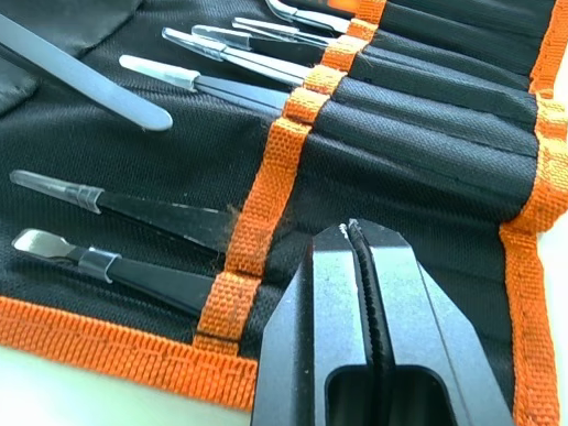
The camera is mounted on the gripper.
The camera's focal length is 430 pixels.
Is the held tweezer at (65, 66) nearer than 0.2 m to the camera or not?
Yes.
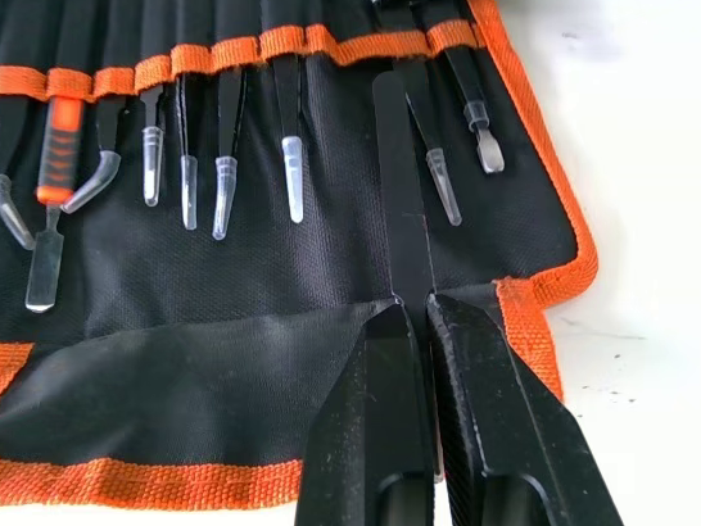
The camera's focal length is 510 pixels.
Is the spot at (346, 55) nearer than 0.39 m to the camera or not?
Yes.
